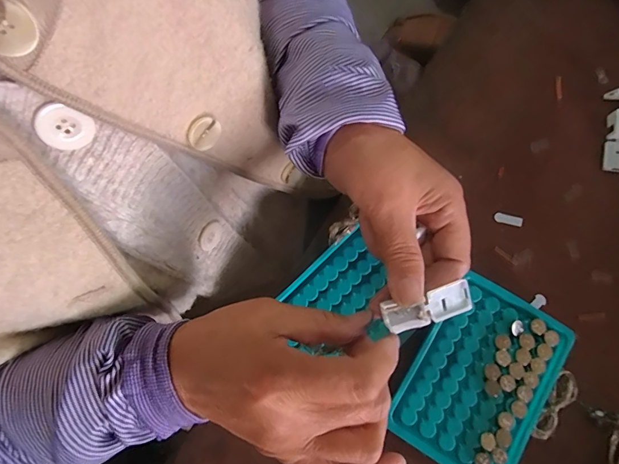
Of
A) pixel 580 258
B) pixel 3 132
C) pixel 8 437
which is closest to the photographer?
pixel 3 132

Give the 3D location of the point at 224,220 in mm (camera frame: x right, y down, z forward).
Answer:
(-71, -10, 325)

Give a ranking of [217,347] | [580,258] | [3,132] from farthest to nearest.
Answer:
[580,258], [217,347], [3,132]

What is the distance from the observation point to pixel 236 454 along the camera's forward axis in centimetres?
29.9

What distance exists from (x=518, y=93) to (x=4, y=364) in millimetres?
450

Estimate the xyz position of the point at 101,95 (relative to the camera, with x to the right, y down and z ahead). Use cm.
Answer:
(-10.1, -6.6, 19.2)

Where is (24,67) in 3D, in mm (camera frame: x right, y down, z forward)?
(-121, -70, 169)

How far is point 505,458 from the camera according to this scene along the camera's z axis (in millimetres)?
263

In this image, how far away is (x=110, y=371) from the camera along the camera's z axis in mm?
222

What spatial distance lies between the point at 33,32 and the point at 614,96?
0.430 metres

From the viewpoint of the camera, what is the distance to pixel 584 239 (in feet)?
1.042

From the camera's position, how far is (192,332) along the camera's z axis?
0.224 m

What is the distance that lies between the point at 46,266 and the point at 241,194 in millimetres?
162

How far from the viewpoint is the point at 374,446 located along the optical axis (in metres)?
0.197

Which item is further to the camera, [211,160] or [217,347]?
[211,160]

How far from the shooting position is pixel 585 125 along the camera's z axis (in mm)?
343

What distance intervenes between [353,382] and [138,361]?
0.128m

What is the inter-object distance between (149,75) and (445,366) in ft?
0.891

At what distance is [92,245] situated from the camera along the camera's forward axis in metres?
0.212

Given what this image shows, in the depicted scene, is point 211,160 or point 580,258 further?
point 580,258

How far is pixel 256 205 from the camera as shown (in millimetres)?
354

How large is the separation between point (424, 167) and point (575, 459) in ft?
0.853
